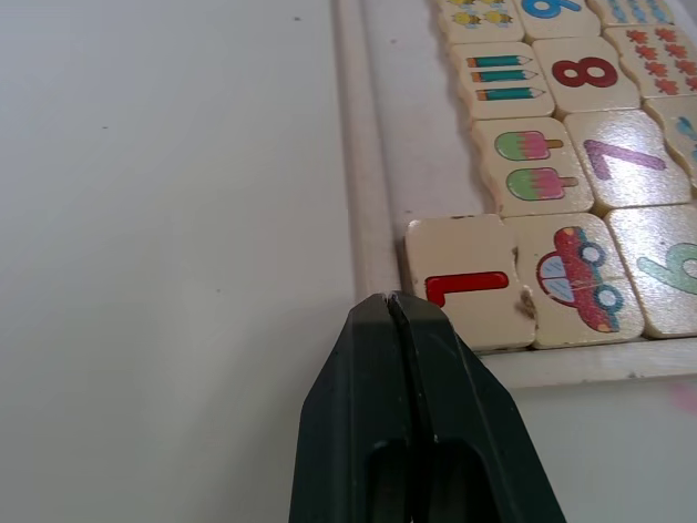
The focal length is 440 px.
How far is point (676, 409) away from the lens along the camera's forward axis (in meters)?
0.095

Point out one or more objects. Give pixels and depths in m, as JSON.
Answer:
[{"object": "puzzle board", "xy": [368, 130], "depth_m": 0.133}]

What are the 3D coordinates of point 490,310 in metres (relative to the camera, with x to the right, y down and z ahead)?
(0.033, 0.012, 0.102)

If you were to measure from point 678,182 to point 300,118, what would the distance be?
11.1 centimetres

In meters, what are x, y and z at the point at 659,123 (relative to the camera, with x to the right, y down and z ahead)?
(0.095, -0.042, 0.131)

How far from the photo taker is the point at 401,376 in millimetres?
69

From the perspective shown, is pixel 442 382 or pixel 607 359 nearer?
pixel 442 382

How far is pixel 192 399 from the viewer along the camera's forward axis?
3.82 inches

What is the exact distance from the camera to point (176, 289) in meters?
0.110

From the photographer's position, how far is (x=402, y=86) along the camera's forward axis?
0.465 feet

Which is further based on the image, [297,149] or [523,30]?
[523,30]

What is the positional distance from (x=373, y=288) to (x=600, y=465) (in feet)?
0.202

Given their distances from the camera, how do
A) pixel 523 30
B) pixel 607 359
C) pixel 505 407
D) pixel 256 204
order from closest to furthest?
pixel 505 407 < pixel 607 359 < pixel 256 204 < pixel 523 30

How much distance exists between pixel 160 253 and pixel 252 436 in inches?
2.12

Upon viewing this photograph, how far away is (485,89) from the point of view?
138 mm

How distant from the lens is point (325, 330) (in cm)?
10.4

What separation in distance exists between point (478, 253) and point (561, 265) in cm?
2.1

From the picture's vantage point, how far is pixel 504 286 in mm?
105
